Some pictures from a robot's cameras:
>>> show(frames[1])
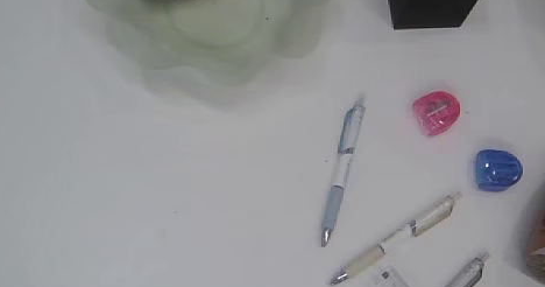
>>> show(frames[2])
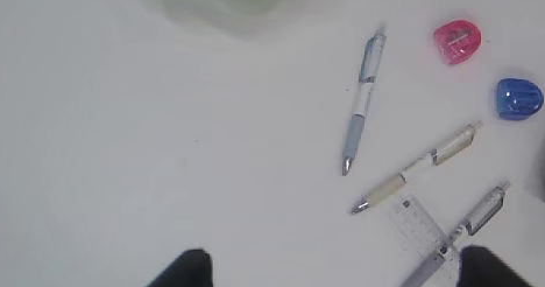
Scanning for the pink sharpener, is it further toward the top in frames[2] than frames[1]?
yes
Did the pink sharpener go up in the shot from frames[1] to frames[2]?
yes
